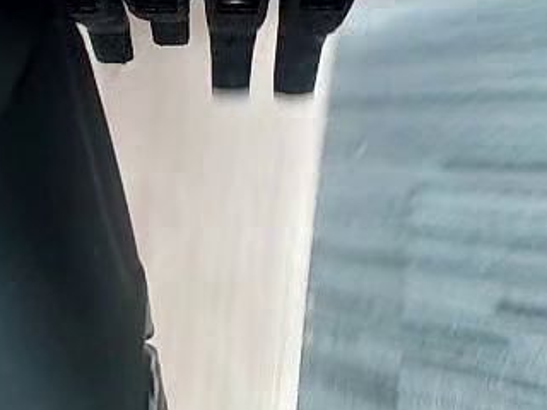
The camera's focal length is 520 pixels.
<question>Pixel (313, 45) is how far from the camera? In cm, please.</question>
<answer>13.2 centimetres</answer>
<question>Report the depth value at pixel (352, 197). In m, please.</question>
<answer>0.654 metres</answer>
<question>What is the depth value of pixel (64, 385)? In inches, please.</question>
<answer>2.5 inches</answer>
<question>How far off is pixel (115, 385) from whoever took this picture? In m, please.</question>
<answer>0.072 metres</answer>
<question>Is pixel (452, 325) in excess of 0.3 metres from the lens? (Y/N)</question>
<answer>Y</answer>
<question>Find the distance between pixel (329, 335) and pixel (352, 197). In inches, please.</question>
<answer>6.8 inches</answer>
